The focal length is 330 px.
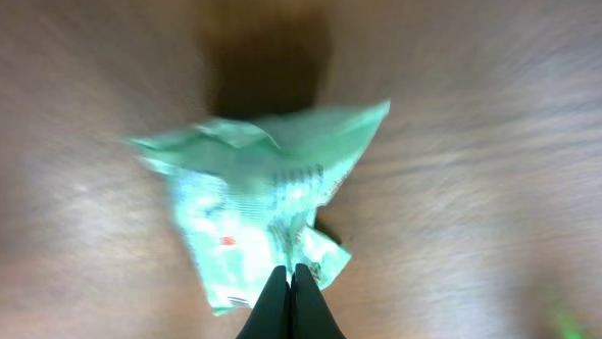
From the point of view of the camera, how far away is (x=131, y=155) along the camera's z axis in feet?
0.41

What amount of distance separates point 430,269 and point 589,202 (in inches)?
3.16

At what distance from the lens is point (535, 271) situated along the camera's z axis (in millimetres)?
192

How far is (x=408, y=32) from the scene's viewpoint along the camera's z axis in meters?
0.10

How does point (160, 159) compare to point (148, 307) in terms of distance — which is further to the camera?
point (148, 307)

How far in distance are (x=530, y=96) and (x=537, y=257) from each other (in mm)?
110

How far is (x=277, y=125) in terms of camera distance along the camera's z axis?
0.389 ft

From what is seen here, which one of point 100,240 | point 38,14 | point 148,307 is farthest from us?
point 148,307

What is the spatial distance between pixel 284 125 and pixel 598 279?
0.714ft

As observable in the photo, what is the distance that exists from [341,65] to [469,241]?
120 millimetres

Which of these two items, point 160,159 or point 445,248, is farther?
point 445,248

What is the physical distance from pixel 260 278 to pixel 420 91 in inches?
4.24

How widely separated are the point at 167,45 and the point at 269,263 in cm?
9.5

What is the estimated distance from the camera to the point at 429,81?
0.11 m

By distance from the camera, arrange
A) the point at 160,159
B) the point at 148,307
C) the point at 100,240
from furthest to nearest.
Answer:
the point at 148,307 → the point at 100,240 → the point at 160,159

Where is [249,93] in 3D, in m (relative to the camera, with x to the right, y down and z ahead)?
(-0.018, -0.026, 0.113)

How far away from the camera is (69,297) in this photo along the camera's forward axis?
188 millimetres

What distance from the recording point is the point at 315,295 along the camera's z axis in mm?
76

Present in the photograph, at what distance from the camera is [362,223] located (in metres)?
0.16

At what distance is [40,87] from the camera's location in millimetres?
107

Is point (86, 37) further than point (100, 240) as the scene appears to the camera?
No

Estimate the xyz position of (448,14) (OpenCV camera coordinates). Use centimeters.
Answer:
(4.4, -4.7, 10.0)

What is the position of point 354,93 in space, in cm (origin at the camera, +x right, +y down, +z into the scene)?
(1.8, -2.6, 11.5)
